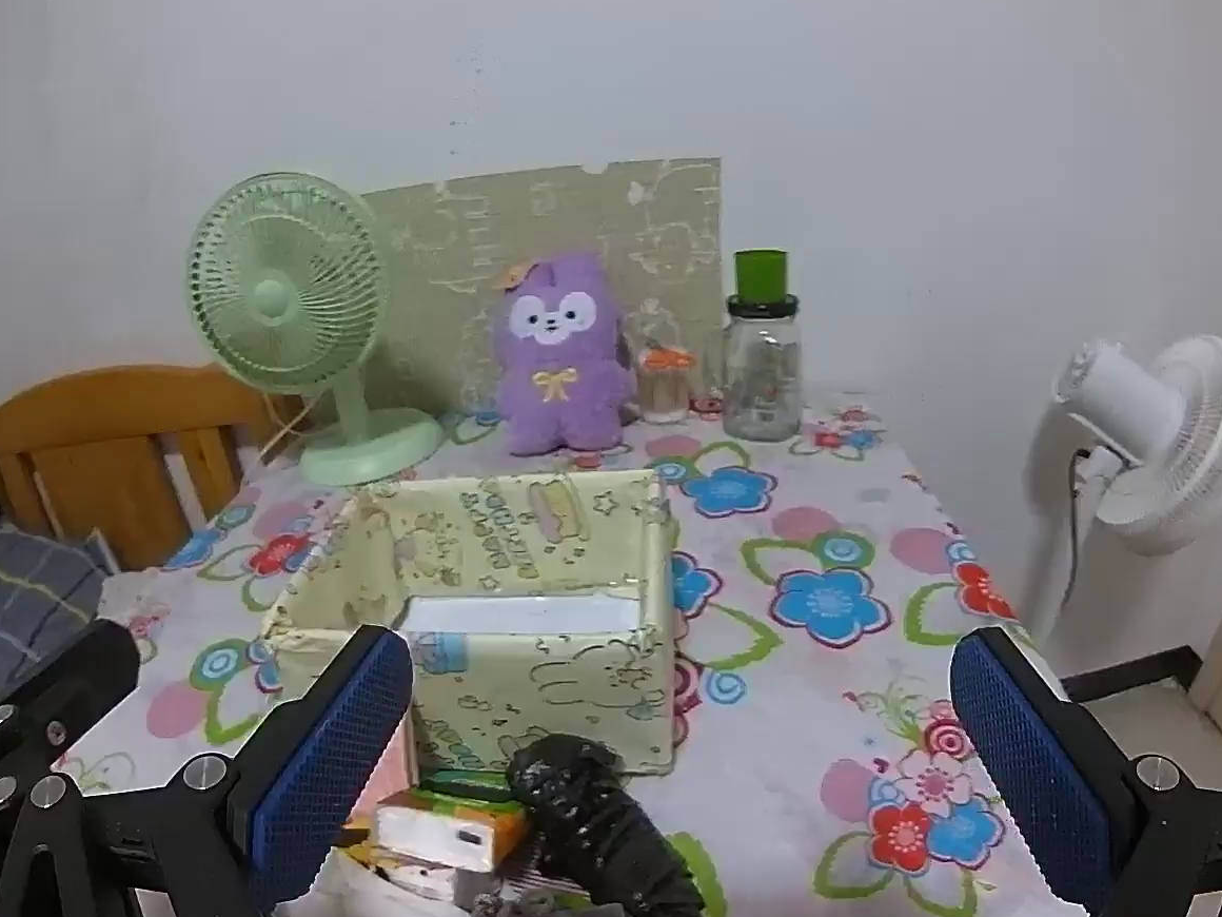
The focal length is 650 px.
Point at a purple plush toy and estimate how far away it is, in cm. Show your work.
Position in the image: (563, 358)
Endpoints: (497, 356), (621, 352)
Span in pixels = √((621 − 497)² + (356 − 352)²) = 124 px
True span ≈ 13.2 cm
Depth = focal length × true span / span in pixels = 650 × 13.2 / 124 = 69.2 cm
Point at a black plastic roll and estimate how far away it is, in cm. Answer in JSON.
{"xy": [608, 822], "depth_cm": 24.7}
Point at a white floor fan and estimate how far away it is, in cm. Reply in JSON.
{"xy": [1161, 443], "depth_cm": 61.7}
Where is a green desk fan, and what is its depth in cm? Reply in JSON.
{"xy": [297, 327], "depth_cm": 50.9}
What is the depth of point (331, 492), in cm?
60.0
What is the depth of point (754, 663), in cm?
37.3
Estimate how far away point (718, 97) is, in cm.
65.0
